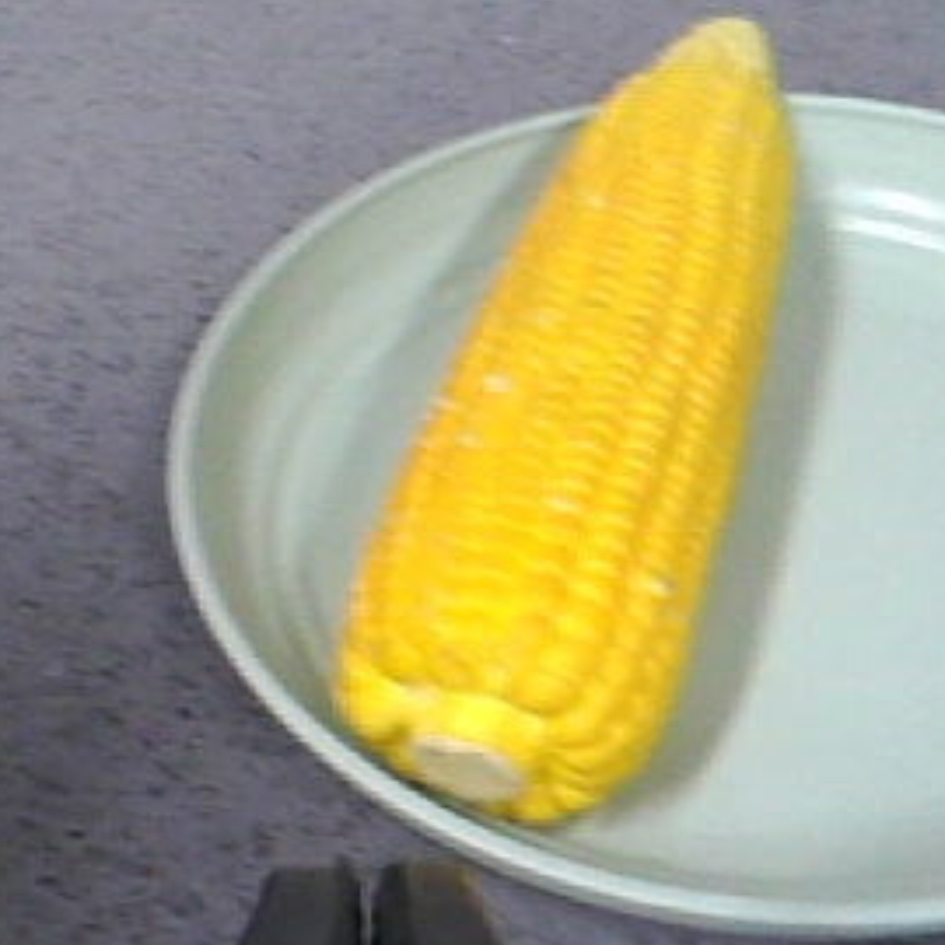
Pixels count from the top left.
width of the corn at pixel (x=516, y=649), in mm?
About 48 mm.
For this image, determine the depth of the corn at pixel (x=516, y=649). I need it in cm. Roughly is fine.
Looks like 24 cm.
